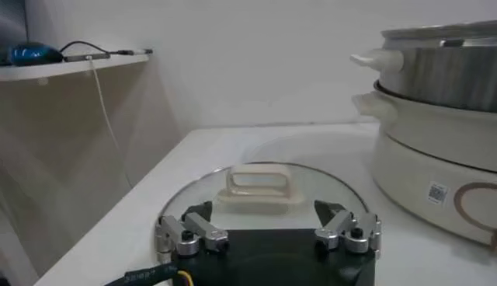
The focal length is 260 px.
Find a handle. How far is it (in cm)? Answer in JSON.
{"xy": [384, 60], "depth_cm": 29.8}
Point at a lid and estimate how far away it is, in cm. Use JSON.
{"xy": [262, 195], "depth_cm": 34.0}
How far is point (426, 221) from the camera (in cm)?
31.7
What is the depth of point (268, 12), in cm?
60.1
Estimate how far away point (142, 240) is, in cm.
32.7
